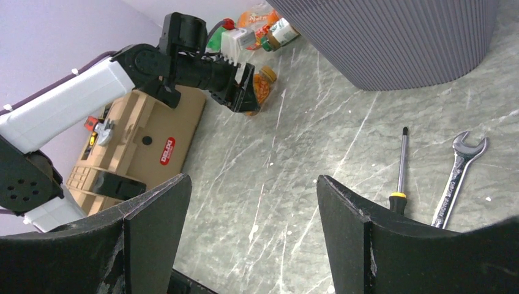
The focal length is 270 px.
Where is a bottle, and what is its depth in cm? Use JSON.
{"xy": [281, 33], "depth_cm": 61.3}
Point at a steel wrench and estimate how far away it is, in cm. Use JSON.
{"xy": [467, 153], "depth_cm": 30.8}
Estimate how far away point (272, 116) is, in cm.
58.1
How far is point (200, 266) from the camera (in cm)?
55.3
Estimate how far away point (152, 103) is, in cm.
66.2
